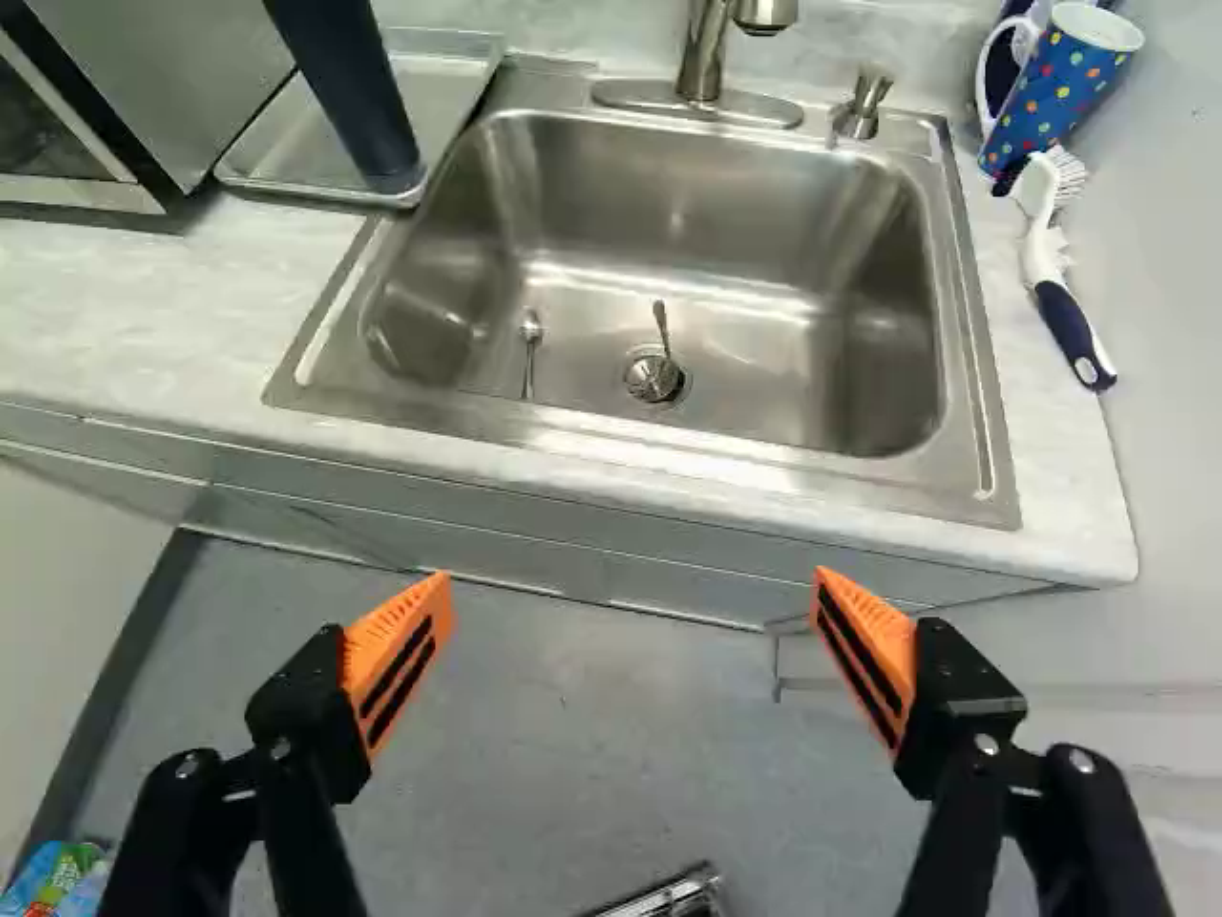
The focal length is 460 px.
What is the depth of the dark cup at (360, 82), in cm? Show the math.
Actual size ≈ 7.5 cm
Edge pixels: (320, 104), (389, 67)
Size in pixels = √((389 − 320)² + (104 − 67)²) = 78 px
Distance from the camera = focal length × actual size ÷ size in pixels = 460 × 7.5 ÷ 78 = 44.2 cm
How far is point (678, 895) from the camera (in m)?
0.952
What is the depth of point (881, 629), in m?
0.138
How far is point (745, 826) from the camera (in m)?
1.019
